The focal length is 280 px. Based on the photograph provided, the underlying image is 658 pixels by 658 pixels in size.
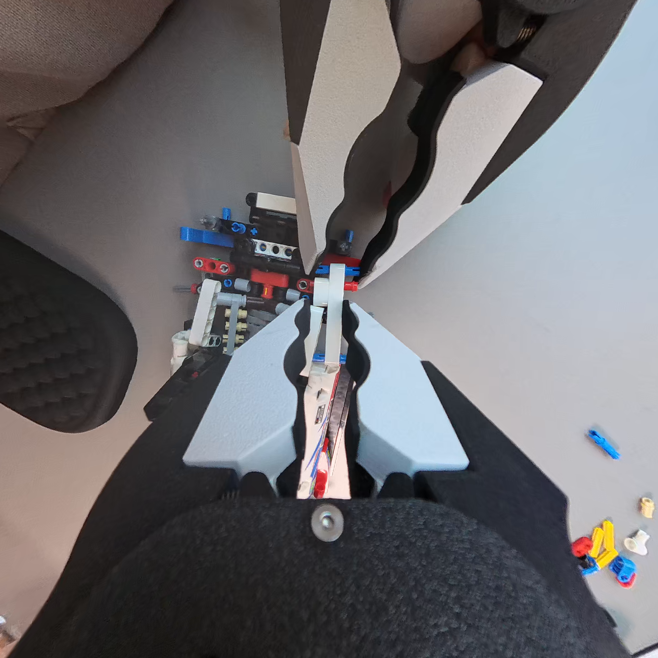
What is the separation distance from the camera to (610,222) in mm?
156

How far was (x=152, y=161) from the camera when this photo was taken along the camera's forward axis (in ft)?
0.60

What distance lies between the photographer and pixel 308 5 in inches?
2.93

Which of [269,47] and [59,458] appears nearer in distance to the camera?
[269,47]

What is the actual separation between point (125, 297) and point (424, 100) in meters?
0.22

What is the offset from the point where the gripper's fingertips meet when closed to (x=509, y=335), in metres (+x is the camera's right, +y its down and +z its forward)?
(0.116, 0.019, 0.025)

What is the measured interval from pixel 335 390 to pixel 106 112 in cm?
23.2

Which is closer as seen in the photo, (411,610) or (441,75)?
(411,610)

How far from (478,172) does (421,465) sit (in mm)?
106

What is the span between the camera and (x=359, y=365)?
10.5 cm

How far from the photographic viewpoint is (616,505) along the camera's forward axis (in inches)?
7.60

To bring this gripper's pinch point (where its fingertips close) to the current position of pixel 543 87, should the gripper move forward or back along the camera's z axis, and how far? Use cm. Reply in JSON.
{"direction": "back", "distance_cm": 6.6}

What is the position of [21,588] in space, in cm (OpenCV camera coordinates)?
(-33.8, 28.5, 30.3)

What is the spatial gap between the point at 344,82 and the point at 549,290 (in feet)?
0.53

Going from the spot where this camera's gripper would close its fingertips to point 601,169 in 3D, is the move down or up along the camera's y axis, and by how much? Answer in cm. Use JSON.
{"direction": "up", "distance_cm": 7.3}

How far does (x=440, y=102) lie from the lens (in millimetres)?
92

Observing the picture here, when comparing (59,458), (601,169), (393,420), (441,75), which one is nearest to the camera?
(393,420)

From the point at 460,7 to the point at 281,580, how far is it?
15.2 cm

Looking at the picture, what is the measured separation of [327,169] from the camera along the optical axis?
0.10 m

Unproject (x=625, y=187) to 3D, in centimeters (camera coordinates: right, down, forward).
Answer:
(16.2, -7.7, 15.1)

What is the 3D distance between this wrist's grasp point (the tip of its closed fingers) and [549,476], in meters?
0.20

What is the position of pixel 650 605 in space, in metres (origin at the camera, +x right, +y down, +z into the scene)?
(0.241, 0.207, 0.207)

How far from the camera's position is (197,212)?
18.6 centimetres

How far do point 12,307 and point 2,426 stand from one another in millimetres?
137

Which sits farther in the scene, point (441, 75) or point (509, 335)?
point (509, 335)

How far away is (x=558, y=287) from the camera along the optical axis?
16.7cm

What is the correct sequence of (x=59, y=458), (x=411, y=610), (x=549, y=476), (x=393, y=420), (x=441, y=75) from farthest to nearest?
(x=59, y=458), (x=549, y=476), (x=441, y=75), (x=393, y=420), (x=411, y=610)
